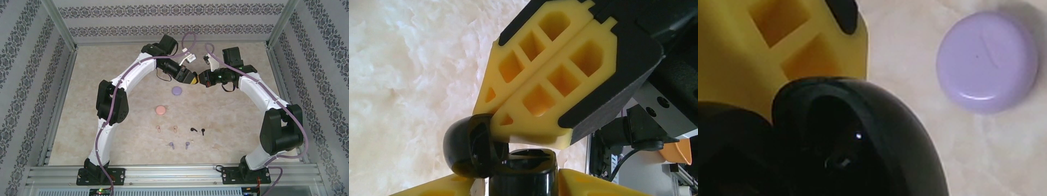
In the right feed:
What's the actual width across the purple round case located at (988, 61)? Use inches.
2 inches
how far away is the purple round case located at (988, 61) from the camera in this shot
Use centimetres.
About 26 centimetres from the camera.
